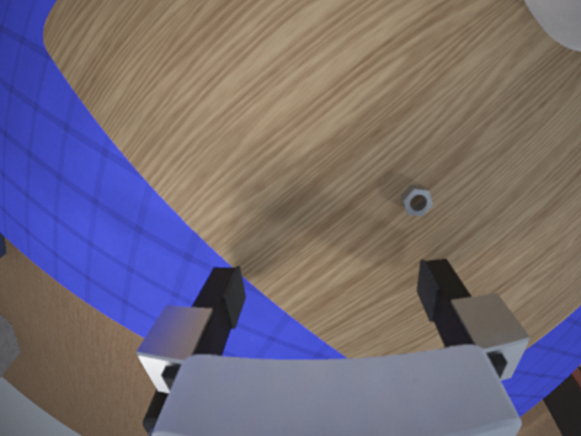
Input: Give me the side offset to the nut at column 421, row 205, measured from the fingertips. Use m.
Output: Right by 0.044m
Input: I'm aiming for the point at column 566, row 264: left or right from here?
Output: Right
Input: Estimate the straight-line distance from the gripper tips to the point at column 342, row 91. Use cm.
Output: 9.0cm
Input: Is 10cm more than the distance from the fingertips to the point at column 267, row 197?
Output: Yes
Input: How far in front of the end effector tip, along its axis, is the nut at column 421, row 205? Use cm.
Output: 0.5cm
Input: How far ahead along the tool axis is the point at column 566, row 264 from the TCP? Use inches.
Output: 0.4in
